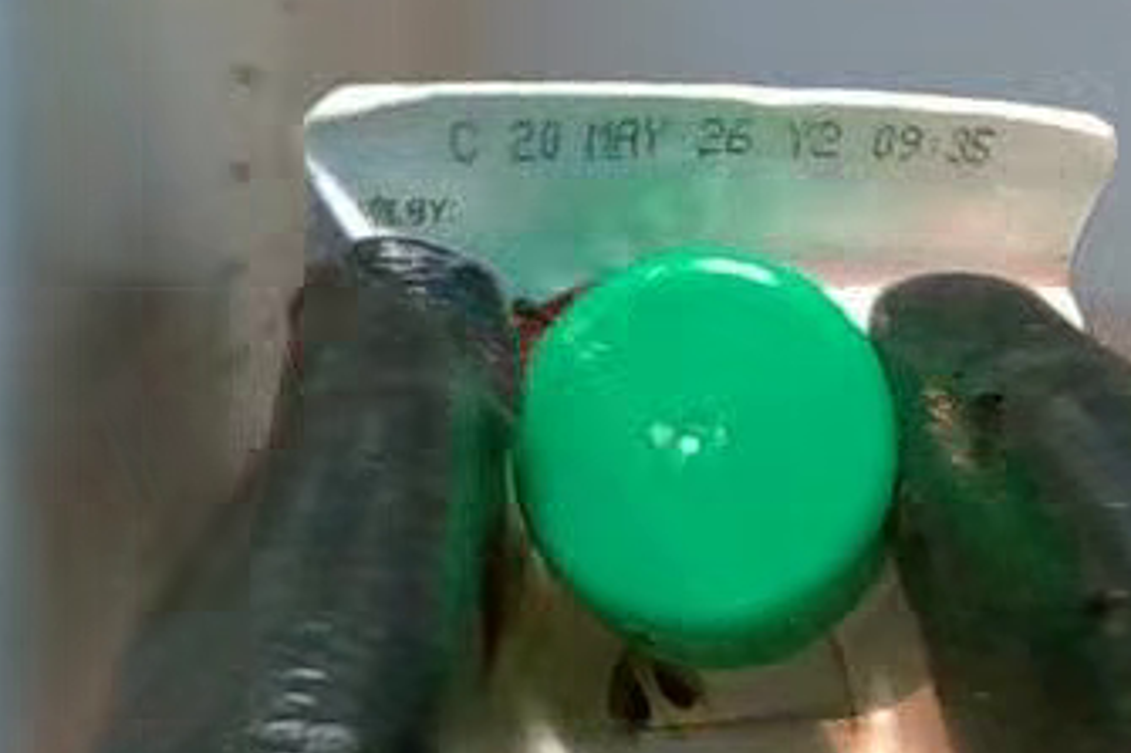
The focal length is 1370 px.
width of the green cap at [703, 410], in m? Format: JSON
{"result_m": 0.024}
